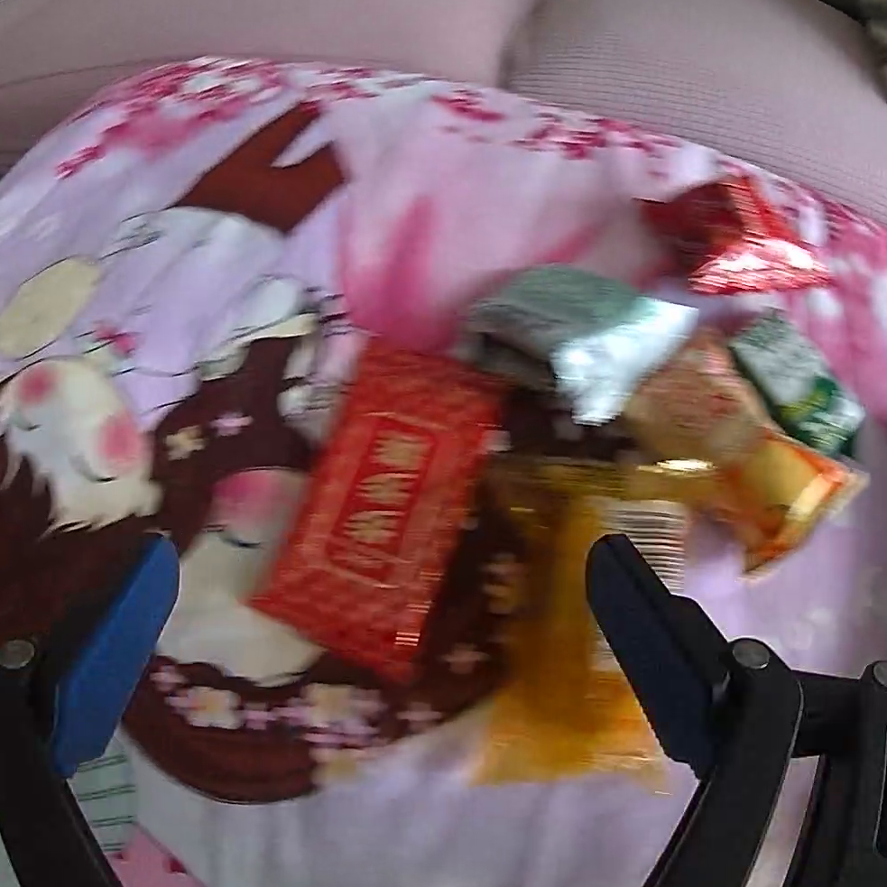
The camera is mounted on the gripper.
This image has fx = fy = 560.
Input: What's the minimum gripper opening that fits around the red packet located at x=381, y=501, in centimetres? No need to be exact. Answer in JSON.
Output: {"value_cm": 6}
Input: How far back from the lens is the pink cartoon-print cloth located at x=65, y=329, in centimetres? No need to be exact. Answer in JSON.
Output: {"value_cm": 23}
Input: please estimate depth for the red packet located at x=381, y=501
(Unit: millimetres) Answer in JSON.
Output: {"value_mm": 184}
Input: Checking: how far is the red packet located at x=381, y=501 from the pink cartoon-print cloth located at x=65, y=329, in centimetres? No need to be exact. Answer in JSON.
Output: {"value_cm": 17}
